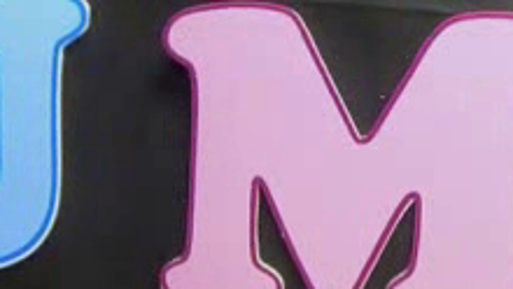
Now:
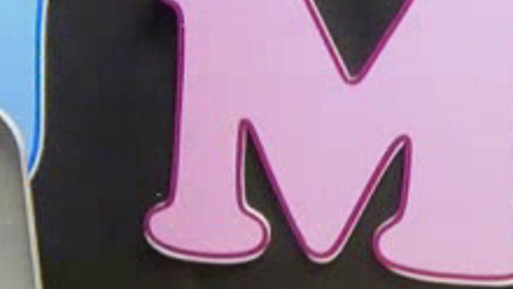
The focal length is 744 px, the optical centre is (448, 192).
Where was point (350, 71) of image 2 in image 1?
[360, 129]
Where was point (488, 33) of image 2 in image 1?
[494, 91]
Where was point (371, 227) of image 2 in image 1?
[383, 281]
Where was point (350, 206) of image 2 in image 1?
[362, 261]
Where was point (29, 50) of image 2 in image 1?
[45, 106]
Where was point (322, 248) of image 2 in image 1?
out of view
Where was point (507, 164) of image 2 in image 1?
out of view
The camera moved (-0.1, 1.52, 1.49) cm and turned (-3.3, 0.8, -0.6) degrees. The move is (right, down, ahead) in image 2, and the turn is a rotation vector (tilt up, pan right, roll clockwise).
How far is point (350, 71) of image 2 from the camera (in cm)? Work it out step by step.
Same point in image 1: (360, 129)
Lens distortion: too large to triangulate
Depth ≈ 57.9 cm
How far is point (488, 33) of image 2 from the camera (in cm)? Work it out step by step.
Same point in image 1: (494, 91)
Lens distortion: too large to triangulate
Depth ≈ 57.6 cm
